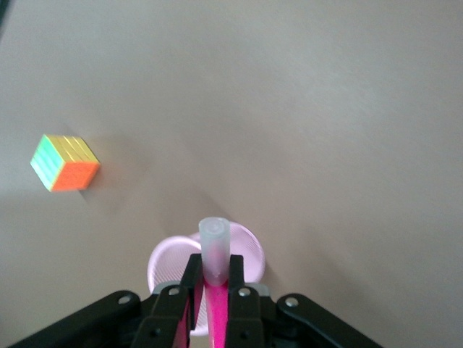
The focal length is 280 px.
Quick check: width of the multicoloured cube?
10 centimetres
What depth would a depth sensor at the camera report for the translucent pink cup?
29 centimetres
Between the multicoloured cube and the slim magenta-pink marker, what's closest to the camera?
The slim magenta-pink marker
